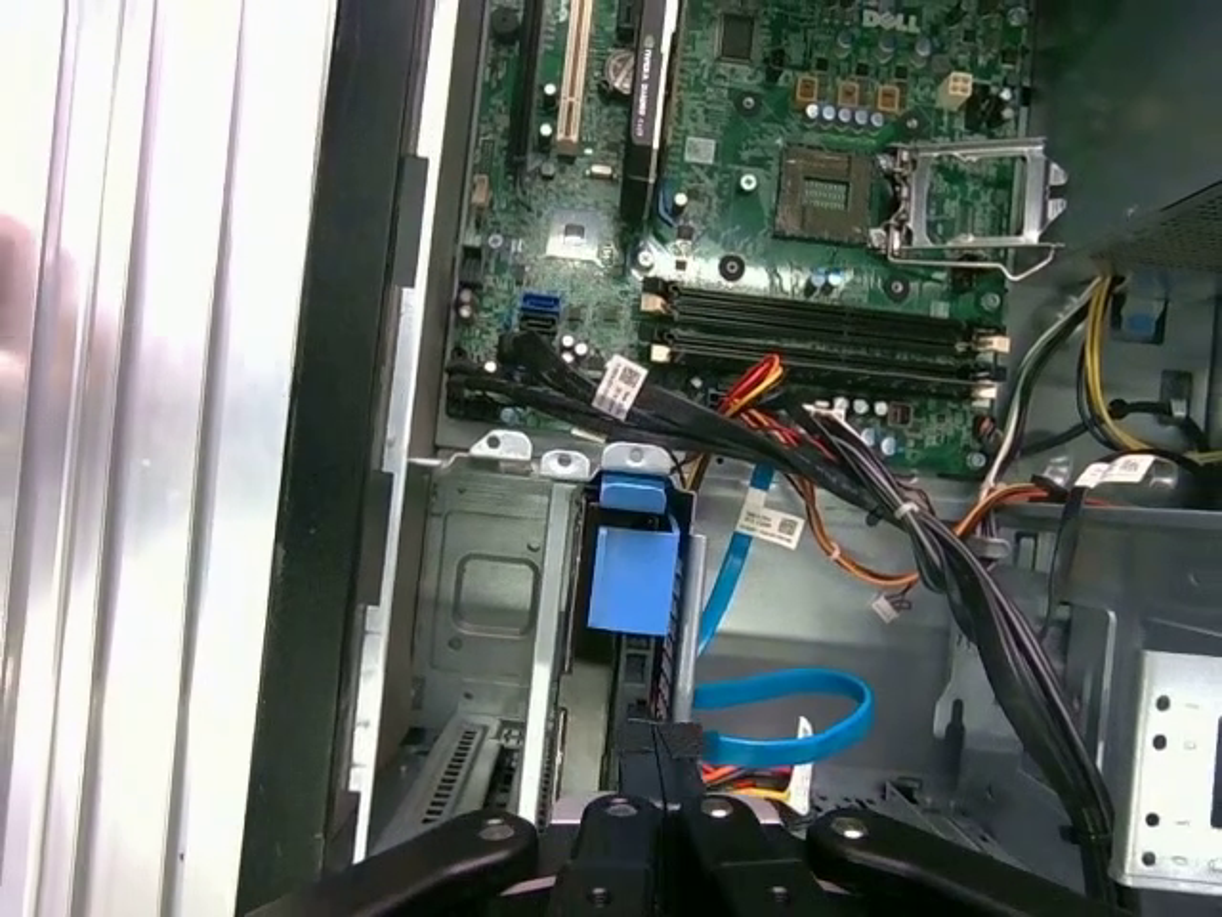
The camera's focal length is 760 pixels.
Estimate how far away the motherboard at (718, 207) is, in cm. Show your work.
Real span ≈ 22.7 cm
Edge pixels: (469, 179), (989, 238)
Span in pixels = √((989 − 469)² + (238 − 179)²) = 523 px
Distance = focal length × real span / span in pixels = 760 × 22.7 / 523 = 33.0 cm
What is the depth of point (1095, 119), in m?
0.30
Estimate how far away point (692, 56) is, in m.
0.34
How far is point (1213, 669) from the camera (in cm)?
19.2
